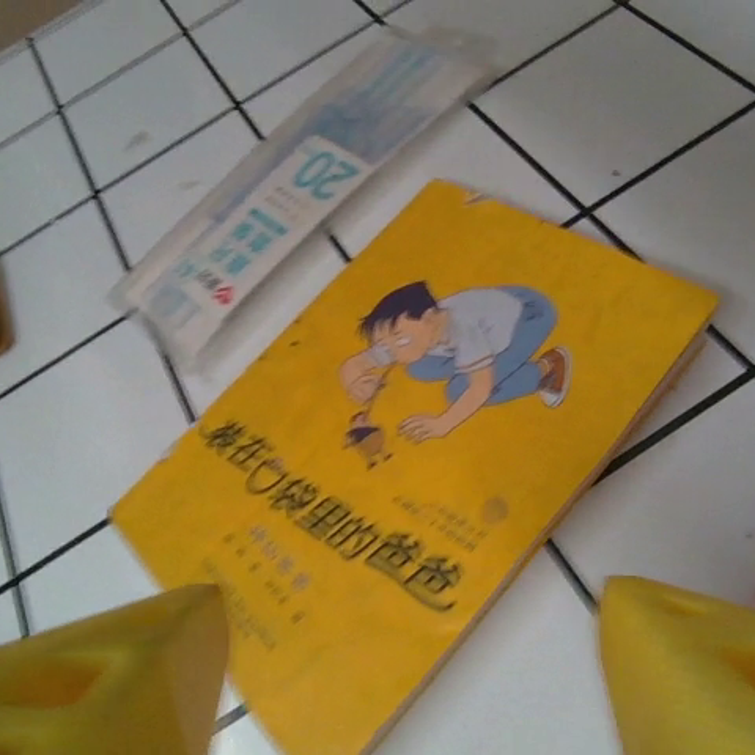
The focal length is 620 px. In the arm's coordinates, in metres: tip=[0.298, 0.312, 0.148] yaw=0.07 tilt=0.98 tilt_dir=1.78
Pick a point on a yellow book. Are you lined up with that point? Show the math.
Yellow book: pixel (420, 474)
Where the gripper would land if lowered vertically: (491, 675)
Error right in the picture ≈ -0.018 m
Error up in the picture ≈ 0.066 m
Picture right, in the arm's axes = (cos(yaw), sin(yaw)) = (cos(0.07), sin(0.07)) = (0.998, 0.070)
Picture up, in the arm's axes = (-sin(yaw), cos(yaw)) = (-0.070, 0.998)
Move = error right × picture right + error up × picture up = -0.018 × (0.998, 0.070) + 0.066 × (-0.070, 0.998) = (-0.023, 0.065) m
Goal = tip + move = (0.298, 0.312) + (-0.023, 0.065) = (0.275, 0.377) m
Distance to move = √((-0.023)² + 0.065²) = 0.069 m
Lined up (within 0.02 m)? 0.069 ≥ 0.02, so no
